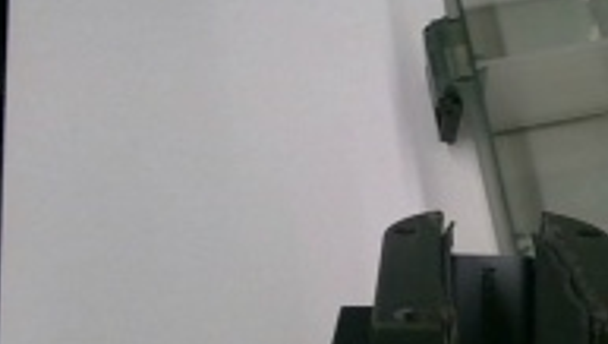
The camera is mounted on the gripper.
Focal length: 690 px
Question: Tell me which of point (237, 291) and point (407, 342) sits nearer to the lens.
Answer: Point (407, 342)

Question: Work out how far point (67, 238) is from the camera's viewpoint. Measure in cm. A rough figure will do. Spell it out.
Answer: Twenty-two centimetres

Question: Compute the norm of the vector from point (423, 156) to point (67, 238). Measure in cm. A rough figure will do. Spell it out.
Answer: Eleven centimetres

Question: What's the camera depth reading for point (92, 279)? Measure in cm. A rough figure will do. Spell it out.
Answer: Twenty-two centimetres

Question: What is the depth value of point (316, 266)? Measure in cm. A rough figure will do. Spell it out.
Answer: Twenty centimetres

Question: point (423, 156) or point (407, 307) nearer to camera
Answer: Point (407, 307)

